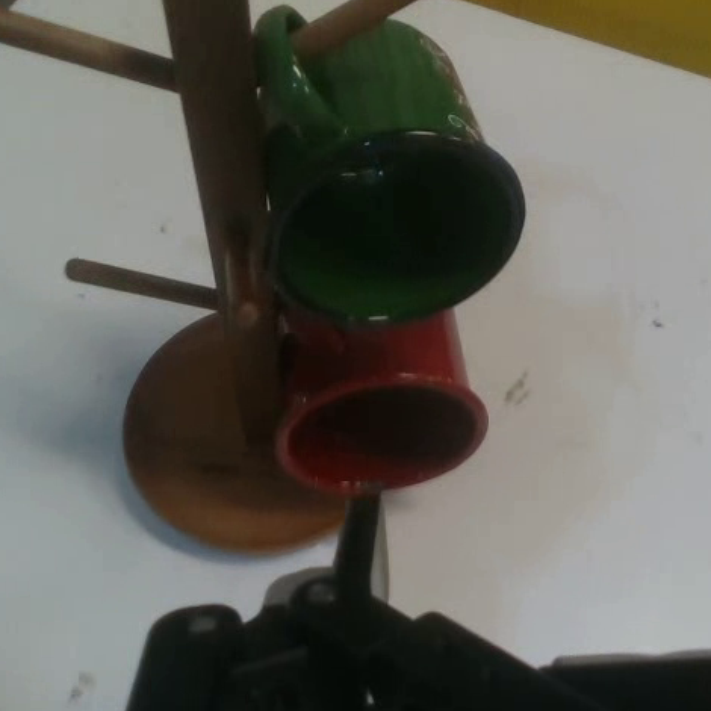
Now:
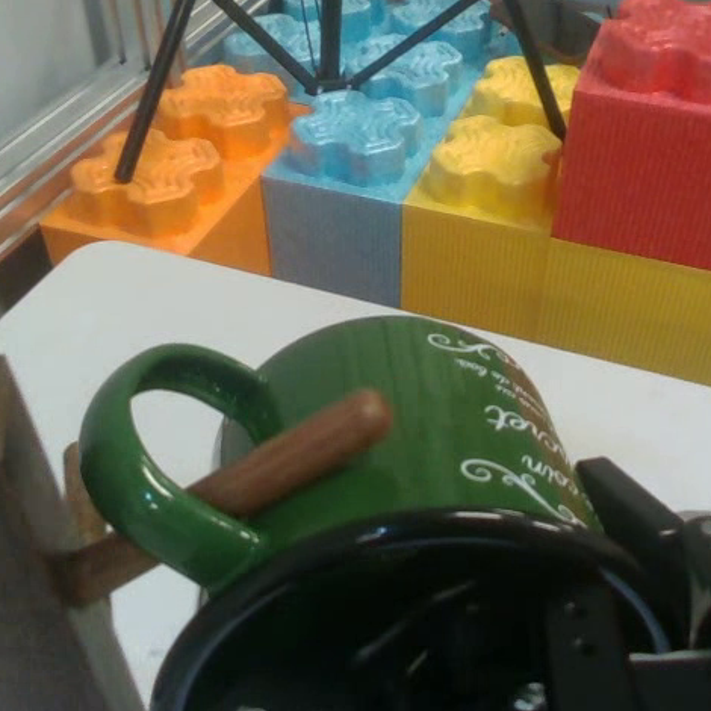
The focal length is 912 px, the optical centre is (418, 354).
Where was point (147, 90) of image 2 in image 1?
out of view
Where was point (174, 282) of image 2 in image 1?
out of view
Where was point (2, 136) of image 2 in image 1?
out of view
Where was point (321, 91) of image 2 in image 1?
out of view
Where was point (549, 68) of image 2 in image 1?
out of view
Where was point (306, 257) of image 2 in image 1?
out of view
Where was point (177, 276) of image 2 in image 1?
out of view
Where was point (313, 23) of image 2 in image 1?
out of view
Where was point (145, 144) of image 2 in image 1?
out of view
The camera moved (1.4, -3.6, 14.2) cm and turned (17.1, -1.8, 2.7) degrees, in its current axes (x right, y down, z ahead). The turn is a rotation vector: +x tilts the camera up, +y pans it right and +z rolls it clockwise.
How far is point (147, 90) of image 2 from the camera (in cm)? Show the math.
Same point in image 1: out of view, so can't triangulate
Estimated depth ≈ 82.3 cm
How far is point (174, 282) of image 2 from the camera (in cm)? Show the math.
Same point in image 1: out of view, so can't triangulate
Estimated depth ≈ 64.0 cm
